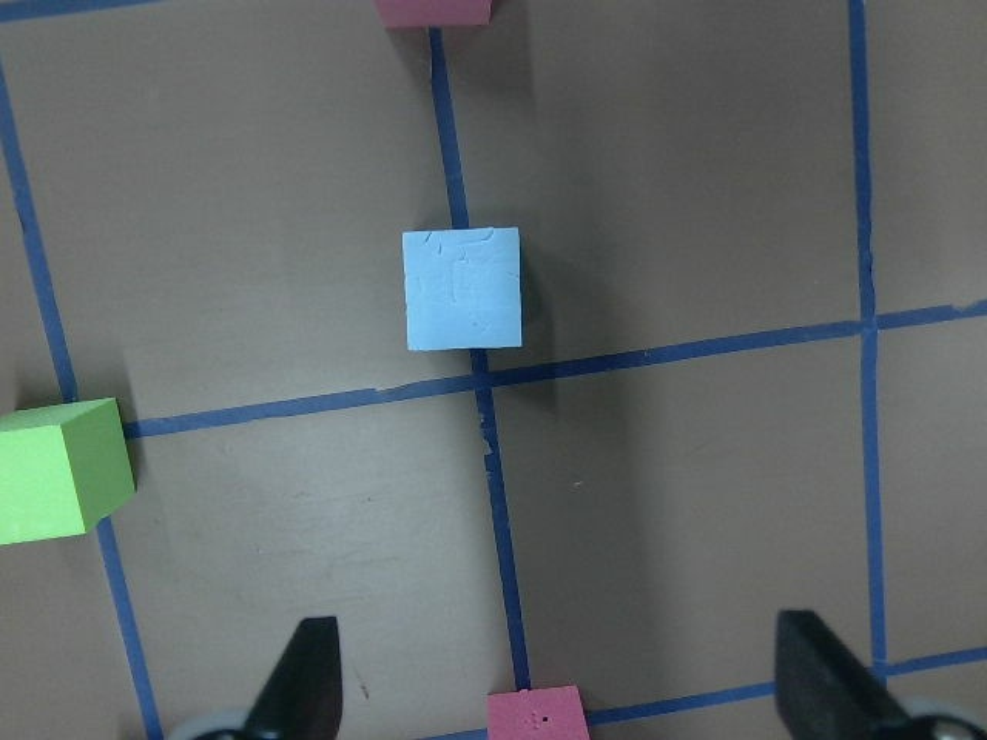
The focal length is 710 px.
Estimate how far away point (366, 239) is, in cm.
41.4
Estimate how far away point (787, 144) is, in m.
0.417
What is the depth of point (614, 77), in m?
0.405
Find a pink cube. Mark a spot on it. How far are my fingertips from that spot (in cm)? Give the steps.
Where the fingertips would meet: pixel (552, 628), depth ≈ 16.0 cm
Pink cube: pixel (543, 713), depth ≈ 45.0 cm
Forward = object depth − fingertip depth = 45.0 − 16.0 = 29.0 cm
Right of the fingertips ≈ 1.5 cm
Down from the fingertips ≈ 15.9 cm
Straight-line distance = √(forward² + right² + down²) = √(29.0² + 1.5² + 15.9²) = 33.1 cm
